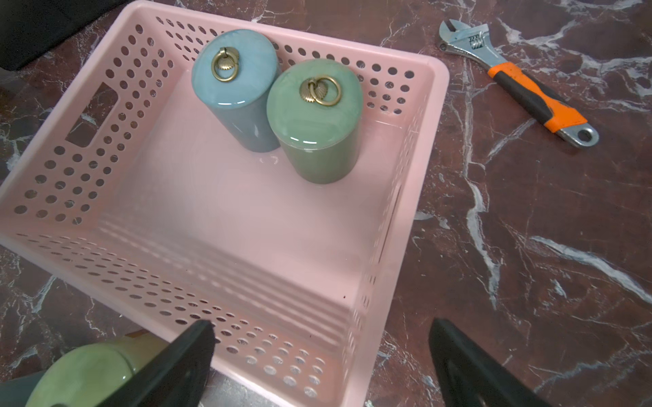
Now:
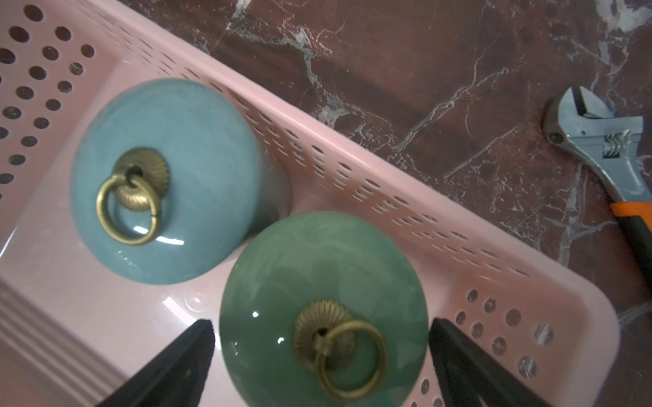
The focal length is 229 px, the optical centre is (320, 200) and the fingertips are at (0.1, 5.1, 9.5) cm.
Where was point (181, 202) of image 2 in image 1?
[245, 62]
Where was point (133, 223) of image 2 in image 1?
[226, 74]
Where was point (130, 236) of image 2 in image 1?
[225, 77]
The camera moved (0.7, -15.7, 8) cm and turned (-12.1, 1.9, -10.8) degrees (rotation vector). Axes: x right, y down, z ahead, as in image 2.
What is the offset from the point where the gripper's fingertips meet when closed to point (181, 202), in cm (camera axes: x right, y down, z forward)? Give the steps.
Match in image 1: (245, 62)
Lens distortion: small, but non-square pixels can throw off triangulation
Depth: about 8.4 cm
Right of the camera = (x - centre x) * depth / focal length = (181 - 320) * 8.4 / 229 = -5.1 cm
Down from the camera = (y - centre y) * depth / focal length = (202 - 200) * 8.4 / 229 = 0.1 cm
From the fingertips = (right, down, depth) - fingertips = (-5.1, 0.1, 8.4) - (0.1, 5.1, 9.5) = (-5.2, -5.0, -1.1) cm
Between the fingers? no
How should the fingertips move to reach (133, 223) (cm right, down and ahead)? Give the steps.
Match in image 1: (226, 74)
Lens distortion: small, but non-square pixels can throw off triangulation
Depth: about 8.3 cm
Right of the camera = (x - centre x) * depth / focal length = (133 - 320) * 8.3 / 229 = -6.8 cm
Down from the camera = (y - centre y) * depth / focal length = (223 - 200) * 8.3 / 229 = 0.8 cm
From the fingertips = (right, down, depth) - fingertips = (-6.8, 0.8, 8.3) - (0.1, 5.1, 9.5) = (-6.9, -4.3, -1.2) cm
Between the fingers? no
